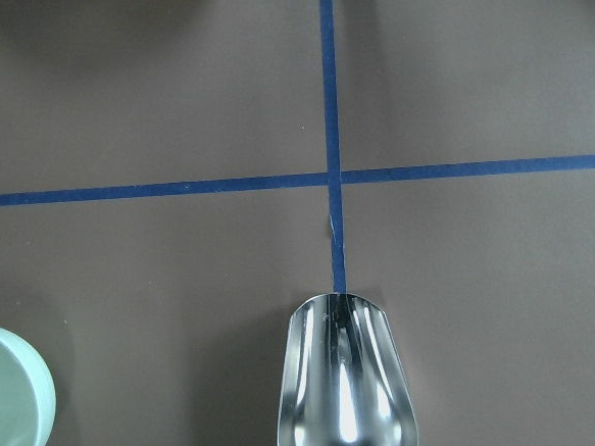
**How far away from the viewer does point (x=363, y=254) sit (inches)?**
14.5 in

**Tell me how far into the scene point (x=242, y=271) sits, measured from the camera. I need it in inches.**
14.8 in

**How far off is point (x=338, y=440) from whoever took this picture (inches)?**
13.2 in

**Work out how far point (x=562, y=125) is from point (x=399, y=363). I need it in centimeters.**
21.9 cm

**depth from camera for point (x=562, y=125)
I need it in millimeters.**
360 mm

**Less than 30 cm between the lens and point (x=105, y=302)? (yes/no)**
No

